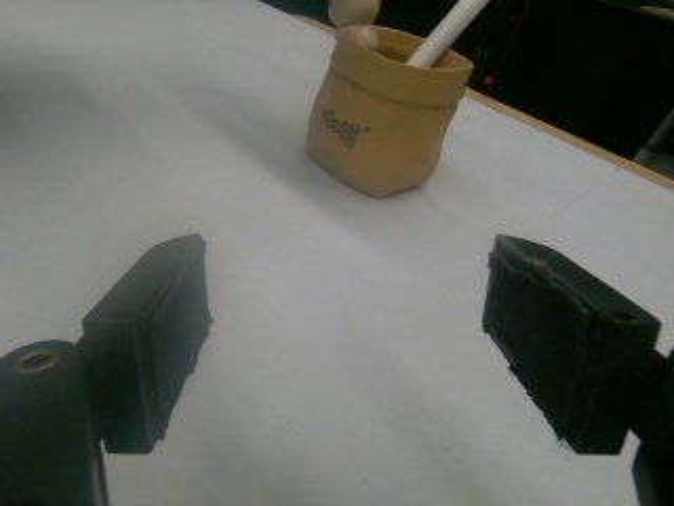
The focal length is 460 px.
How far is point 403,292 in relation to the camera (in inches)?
8.35

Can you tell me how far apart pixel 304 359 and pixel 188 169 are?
140 mm

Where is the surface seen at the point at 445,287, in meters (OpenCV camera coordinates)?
(0.051, 0.017, 0.222)

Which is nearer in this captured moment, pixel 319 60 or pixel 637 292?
pixel 637 292

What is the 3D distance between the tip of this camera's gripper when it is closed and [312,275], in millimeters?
96

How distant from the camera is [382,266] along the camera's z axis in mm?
224

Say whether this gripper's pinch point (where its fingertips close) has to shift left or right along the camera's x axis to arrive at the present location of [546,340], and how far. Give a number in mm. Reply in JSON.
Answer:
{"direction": "right", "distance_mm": 36}

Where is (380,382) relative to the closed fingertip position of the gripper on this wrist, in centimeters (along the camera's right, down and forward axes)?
(1.3, 3.9, 5.7)

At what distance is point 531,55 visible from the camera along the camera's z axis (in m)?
1.687

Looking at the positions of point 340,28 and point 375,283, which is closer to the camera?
point 375,283

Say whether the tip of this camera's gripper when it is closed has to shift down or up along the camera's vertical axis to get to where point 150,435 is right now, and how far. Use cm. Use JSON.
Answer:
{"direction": "down", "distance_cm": 2.0}

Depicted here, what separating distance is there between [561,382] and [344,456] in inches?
3.24

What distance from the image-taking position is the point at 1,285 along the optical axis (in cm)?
16.3

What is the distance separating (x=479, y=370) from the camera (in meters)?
0.185

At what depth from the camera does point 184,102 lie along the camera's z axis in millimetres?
321

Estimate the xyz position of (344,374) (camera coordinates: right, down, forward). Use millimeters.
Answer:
(3, 44, 168)

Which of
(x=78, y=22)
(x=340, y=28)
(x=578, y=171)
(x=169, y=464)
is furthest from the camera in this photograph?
(x=78, y=22)

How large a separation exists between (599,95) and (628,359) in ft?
5.641

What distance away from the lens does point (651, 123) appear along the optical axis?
4.694 feet

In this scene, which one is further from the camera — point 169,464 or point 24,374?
point 169,464

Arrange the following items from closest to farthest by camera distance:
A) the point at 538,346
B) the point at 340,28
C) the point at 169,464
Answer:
the point at 538,346, the point at 169,464, the point at 340,28

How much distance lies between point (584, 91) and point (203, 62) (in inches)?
59.82

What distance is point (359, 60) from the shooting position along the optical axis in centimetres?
24.0

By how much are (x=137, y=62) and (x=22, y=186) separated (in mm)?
198

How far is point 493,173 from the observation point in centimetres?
33.9

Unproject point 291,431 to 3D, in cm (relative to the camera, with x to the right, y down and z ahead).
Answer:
(-1.5, 5.7, 14.6)

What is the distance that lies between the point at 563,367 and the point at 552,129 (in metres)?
0.487
